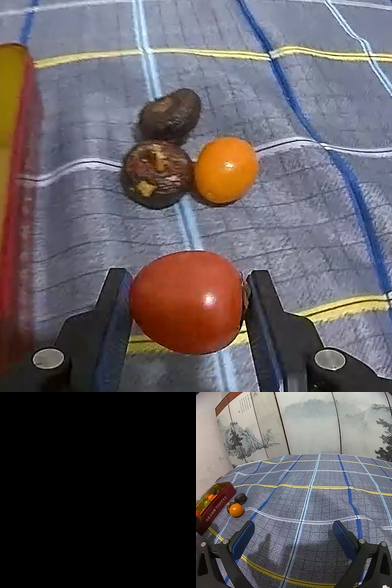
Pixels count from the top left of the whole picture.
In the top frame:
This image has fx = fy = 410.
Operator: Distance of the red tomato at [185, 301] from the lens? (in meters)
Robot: 0.104 meters.
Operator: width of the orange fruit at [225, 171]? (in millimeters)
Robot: 36 millimeters.
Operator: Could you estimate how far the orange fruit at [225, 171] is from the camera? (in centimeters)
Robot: 21.8 centimeters.
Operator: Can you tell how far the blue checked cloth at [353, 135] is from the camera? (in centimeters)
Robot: 27.5 centimeters.
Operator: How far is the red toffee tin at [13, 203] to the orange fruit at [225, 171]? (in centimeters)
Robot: 10.9 centimeters.
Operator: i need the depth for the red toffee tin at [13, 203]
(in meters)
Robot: 0.175 meters.
